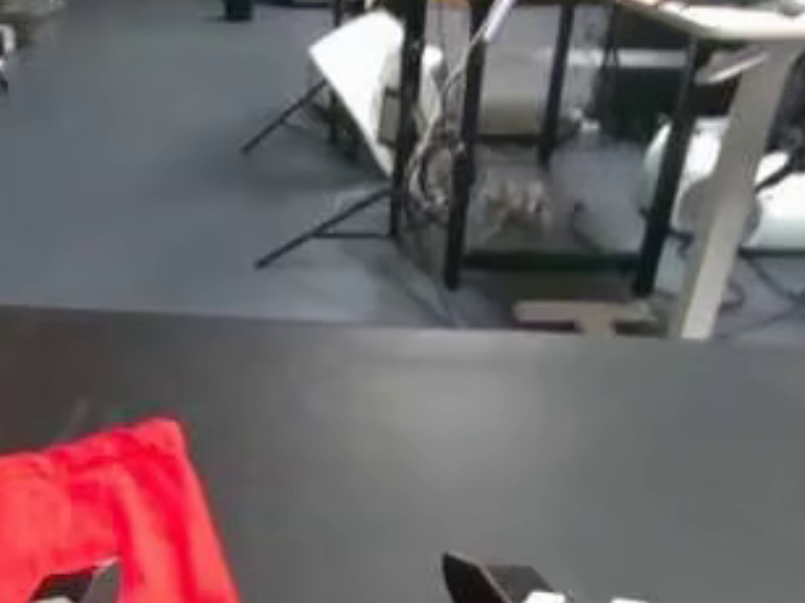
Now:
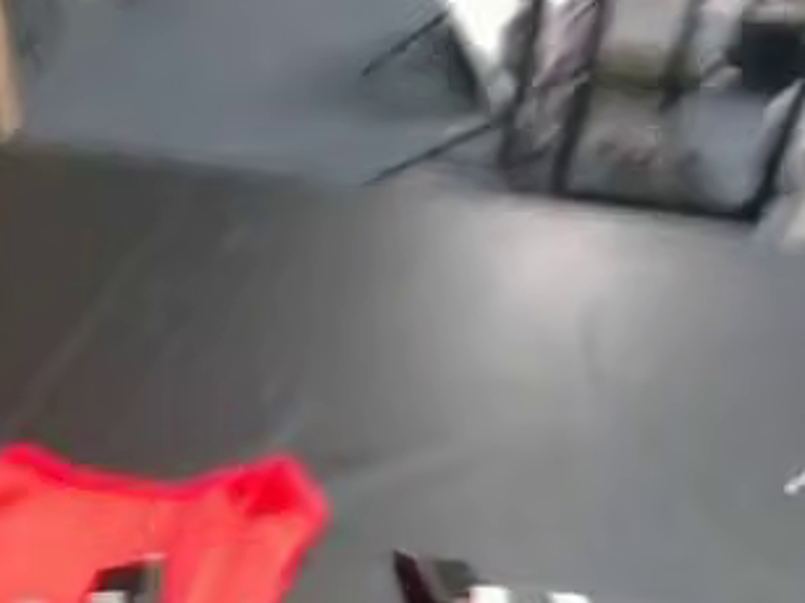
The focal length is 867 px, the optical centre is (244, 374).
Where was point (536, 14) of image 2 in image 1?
[410, 82]
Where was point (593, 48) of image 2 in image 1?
[470, 113]
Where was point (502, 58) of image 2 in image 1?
[379, 130]
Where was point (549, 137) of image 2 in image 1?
[437, 205]
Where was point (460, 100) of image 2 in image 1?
[346, 169]
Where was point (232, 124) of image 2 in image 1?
[113, 216]
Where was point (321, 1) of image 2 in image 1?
[195, 83]
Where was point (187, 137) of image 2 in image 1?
[66, 233]
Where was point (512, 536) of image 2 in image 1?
out of view
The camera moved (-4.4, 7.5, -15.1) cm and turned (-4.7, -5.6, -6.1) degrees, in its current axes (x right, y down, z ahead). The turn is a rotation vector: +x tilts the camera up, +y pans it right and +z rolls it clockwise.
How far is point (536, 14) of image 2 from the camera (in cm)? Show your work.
Match in image 1: (410, 82)
Lens distortion: small
Corrected for the turn = (410, 82) rotated by (4.7, 5.6, 6.1) degrees = (543, 17)
Parallax in x = 543 - 536 = 7 px, too small to triangulate
Depth ≈ 210.0 cm
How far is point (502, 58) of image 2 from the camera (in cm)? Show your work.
Match in image 1: (379, 130)
Lens distortion: small
Corrected for the turn = (379, 130) rotated by (4.7, 5.6, 6.1) degrees = (503, 66)
Parallax in y = 66 - 58 = 8 px, too small to triangulate
Depth ≈ 301.4 cm
